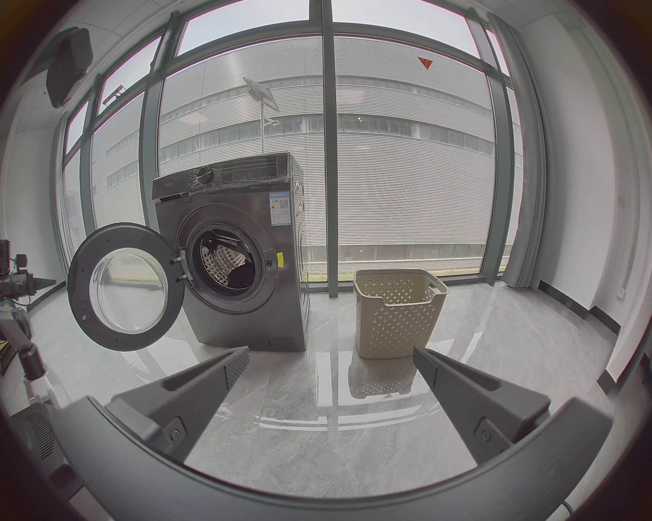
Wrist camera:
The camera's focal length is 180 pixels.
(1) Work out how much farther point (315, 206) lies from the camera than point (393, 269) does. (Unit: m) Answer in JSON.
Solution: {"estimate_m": 0.318}
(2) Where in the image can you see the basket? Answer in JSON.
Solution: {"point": [397, 311]}
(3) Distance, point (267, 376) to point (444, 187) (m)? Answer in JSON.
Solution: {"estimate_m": 1.604}
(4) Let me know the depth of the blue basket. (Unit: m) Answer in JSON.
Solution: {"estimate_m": null}
